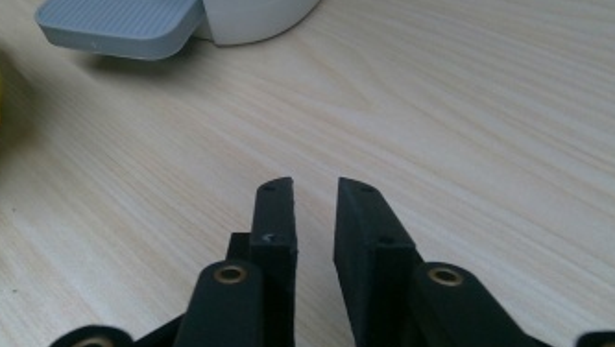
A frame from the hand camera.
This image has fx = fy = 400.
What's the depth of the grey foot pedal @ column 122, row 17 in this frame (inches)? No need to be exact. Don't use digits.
six inches
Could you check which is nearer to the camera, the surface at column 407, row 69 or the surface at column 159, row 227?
the surface at column 159, row 227
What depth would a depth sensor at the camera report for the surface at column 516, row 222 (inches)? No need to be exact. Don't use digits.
six inches
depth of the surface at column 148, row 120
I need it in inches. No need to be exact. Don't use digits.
seven inches
